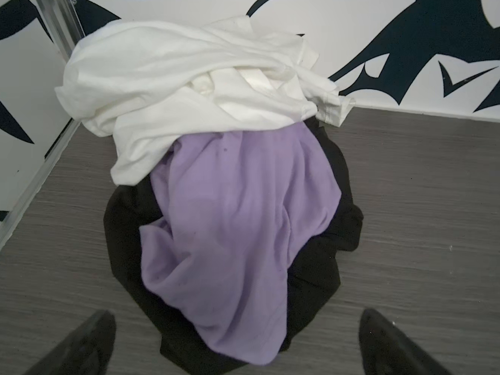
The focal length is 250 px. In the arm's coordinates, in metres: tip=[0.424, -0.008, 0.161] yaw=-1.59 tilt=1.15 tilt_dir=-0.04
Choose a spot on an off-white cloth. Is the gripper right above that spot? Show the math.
Off-white cloth: pixel (175, 83)
Where the gripper would land: (224, 364)
Offset right in the image ≈ -0.045 m
Offset up in the image ≈ 0.181 m
Image right, in the arm's axes = (cos(yaw), sin(yaw)) = (cos(-1.59), sin(-1.59)) = (-0.019, -1.000)
Image up, in the arm's axes = (-sin(yaw), cos(yaw)) = (1.000, -0.019)
Move = offset right × image right + offset up × image up = -0.045 × (-0.019, -1.000) + 0.181 × (1.000, -0.019) = (0.182, 0.042) m
New position = tip + move = (0.424, -0.008) + (0.182, 0.042) = (0.606, 0.034) m
Distance to move = √(0.182² + 0.042²) = 0.187 m
Lined up (within 0.02 m)? 0.187 ≥ 0.02, so no
